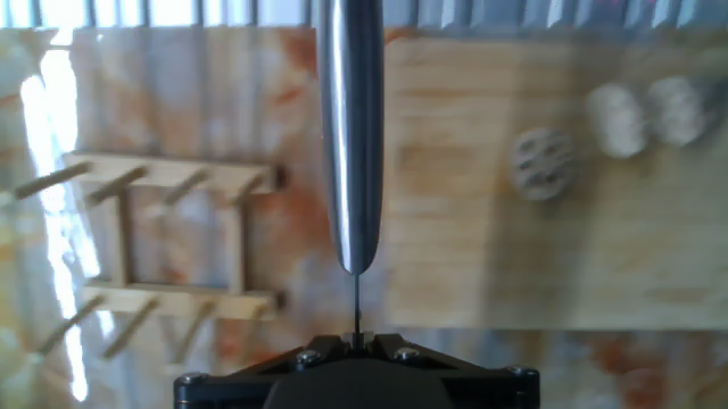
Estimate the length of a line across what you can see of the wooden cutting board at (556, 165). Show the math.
Real span ≈ 23.0 cm
Edges: (554, 328), (559, 44)
Span in the image = √((559 - 554)² + (328 - 44)²) = 284 px
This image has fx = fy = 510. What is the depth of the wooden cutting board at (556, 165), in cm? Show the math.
Distance from the camera = focal length · real span / span in the image = 510 · 23.0 / 284 = 41.3 cm
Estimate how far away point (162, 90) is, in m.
0.39
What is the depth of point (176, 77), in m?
0.39
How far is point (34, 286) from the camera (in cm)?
43.6
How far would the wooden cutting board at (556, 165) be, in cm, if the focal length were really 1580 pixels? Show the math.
Distance from the camera = focal length · real span / span in the image = 1580 · 23.0 / 284 = 128.0 cm
